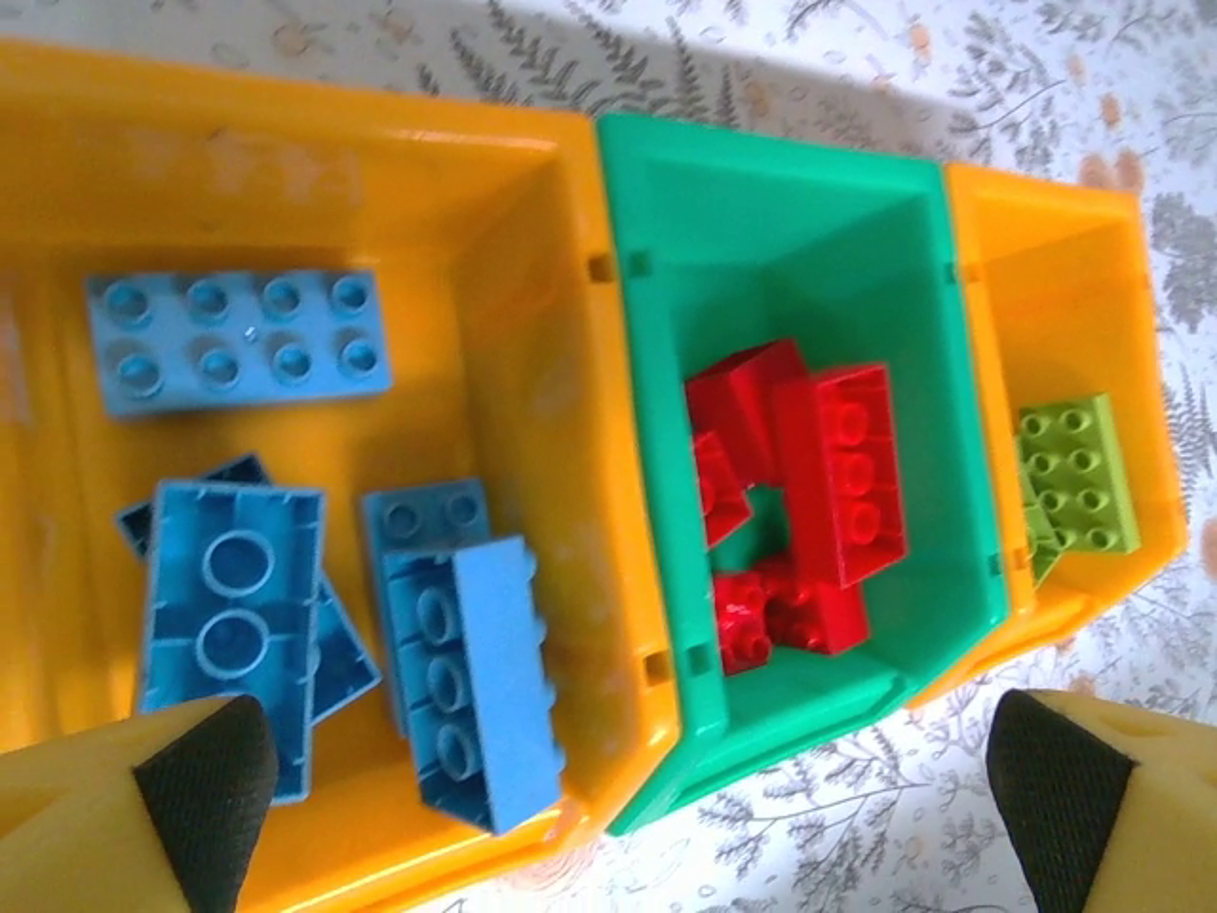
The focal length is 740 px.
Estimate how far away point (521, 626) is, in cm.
16.7
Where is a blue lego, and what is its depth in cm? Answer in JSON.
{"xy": [210, 341], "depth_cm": 17.1}
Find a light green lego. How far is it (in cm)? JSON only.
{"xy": [1067, 438], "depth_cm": 29.3}
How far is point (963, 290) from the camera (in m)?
0.222
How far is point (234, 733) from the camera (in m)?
0.086
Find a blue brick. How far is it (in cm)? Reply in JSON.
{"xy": [348, 674], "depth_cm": 17.9}
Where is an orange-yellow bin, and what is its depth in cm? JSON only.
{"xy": [1054, 267], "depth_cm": 30.2}
